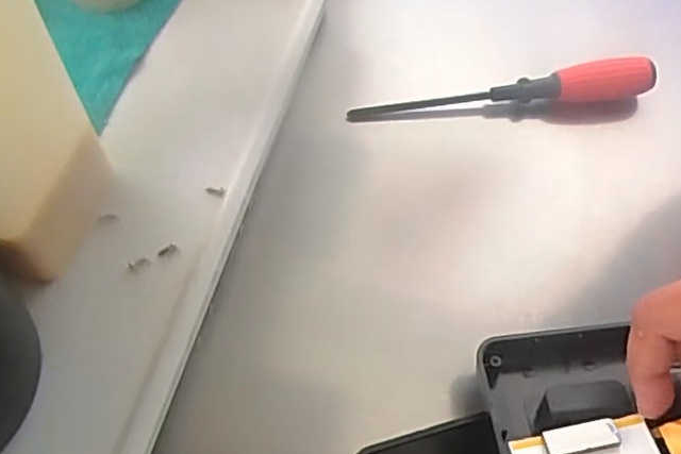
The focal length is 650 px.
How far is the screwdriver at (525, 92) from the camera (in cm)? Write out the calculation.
Edge pixels: (350, 109), (657, 78)
Actual size across the view ≈ 19.6 cm
Apparent size = √((657 - 350)² + (109 - 78)²) = 309 px
Distance = focal length × actual size / apparent size = 650 × 19.6 / 309 = 41.2 cm
